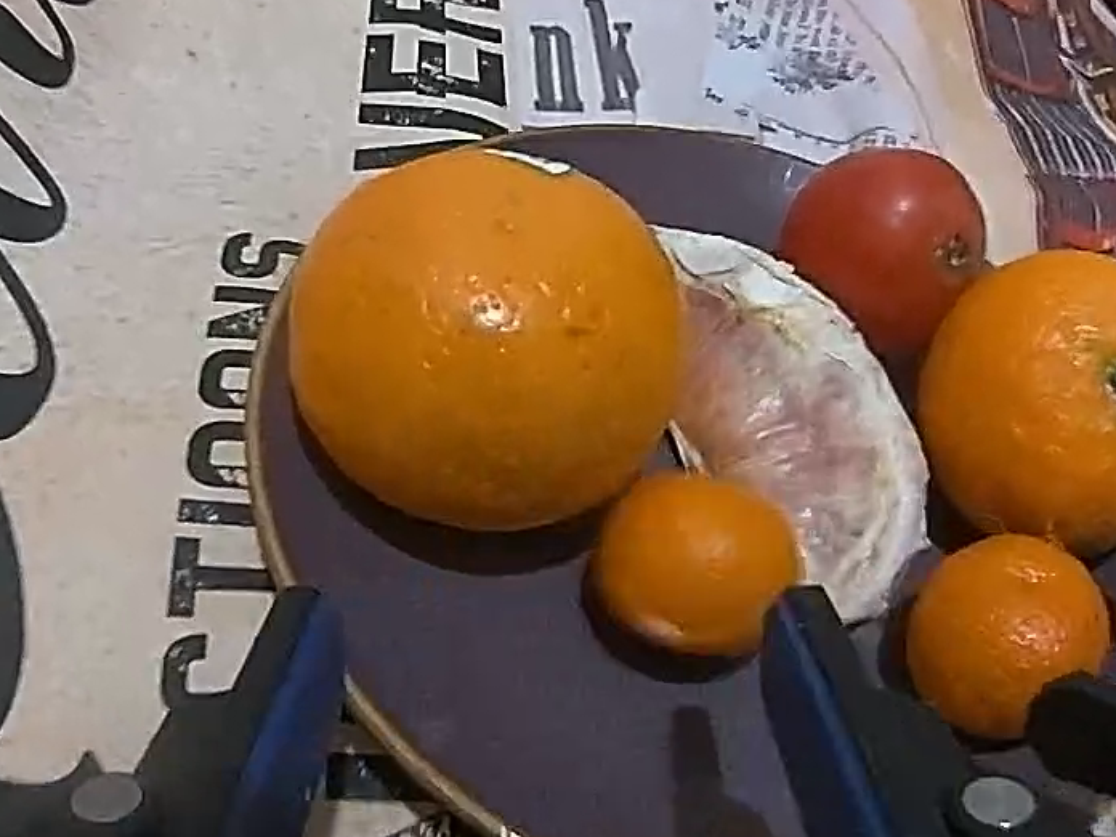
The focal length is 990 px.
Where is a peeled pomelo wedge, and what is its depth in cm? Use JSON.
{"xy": [781, 406], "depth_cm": 18.9}
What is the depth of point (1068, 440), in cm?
16.7
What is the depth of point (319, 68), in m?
0.262
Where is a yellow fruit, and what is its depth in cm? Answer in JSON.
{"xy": [478, 313], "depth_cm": 14.4}
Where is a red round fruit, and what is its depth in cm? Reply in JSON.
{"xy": [879, 233], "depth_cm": 20.1}
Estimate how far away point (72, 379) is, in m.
0.182
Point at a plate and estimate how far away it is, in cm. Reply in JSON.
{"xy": [621, 768], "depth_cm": 14.5}
